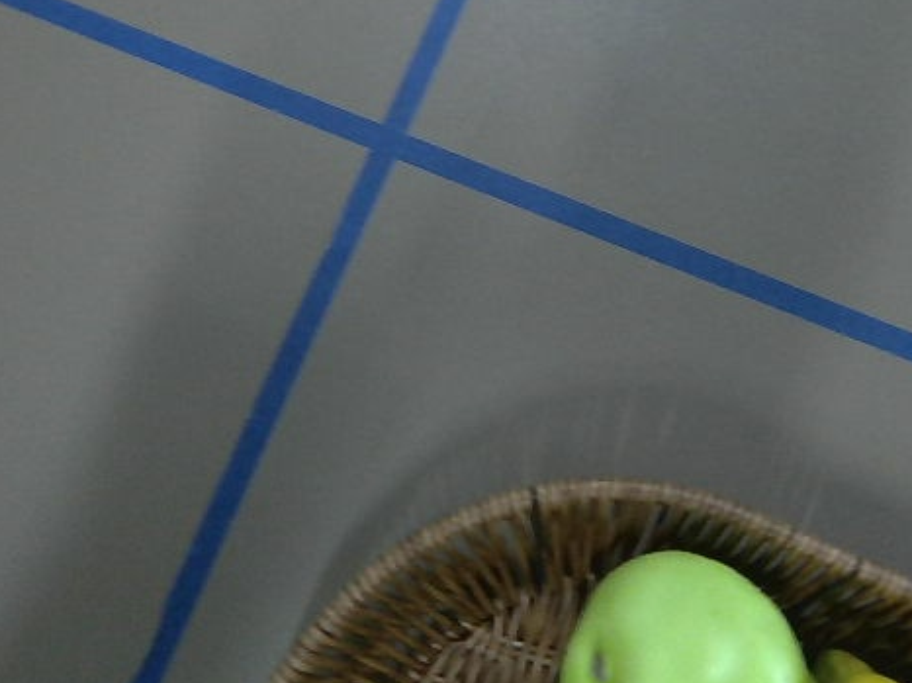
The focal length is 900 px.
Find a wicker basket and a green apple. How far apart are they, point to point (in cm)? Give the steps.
Wicker basket: at (470, 609), depth ≈ 28.8 cm
Green apple: at (674, 623), depth ≈ 24.7 cm
Difference in the image plane ≈ 5.8 cm
Depth difference = 28.8 - 24.7 = 4.1 cm
Total distance = sqrt(difference in the image plane^2 + depth difference^2) = sqrt(5.8^2 + 4.1^2) = 7.1 cm
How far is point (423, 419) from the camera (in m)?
0.32
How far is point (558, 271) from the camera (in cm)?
32.4
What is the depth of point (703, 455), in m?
0.32
